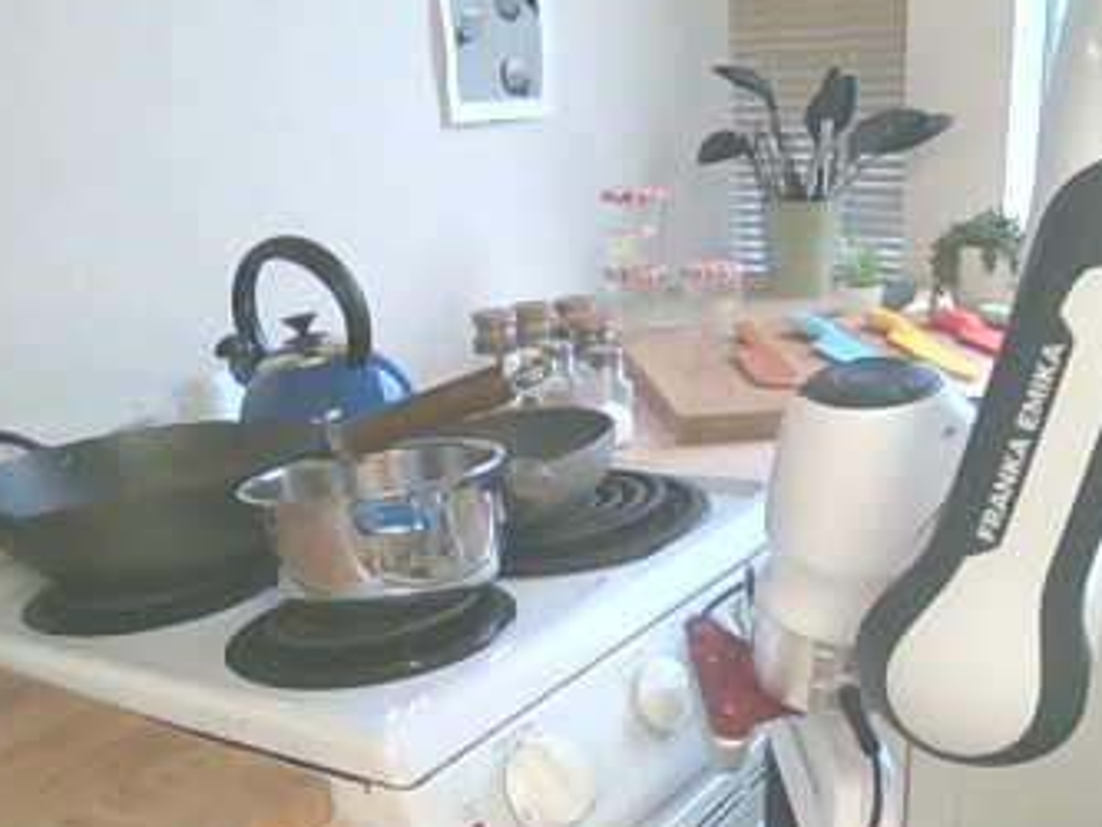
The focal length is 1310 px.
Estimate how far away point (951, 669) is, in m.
0.541
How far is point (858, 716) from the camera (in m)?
0.669
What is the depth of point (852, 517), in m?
0.626
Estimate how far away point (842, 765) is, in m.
0.663
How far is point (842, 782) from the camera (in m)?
0.659
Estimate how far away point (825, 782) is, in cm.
67.5
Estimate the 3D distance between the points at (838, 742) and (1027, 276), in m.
0.274
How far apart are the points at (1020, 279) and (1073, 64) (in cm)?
8.0
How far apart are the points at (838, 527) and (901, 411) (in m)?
0.064
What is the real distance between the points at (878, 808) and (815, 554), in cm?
13.1
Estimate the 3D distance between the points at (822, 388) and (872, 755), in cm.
18.2
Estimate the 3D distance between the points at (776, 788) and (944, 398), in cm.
31.0
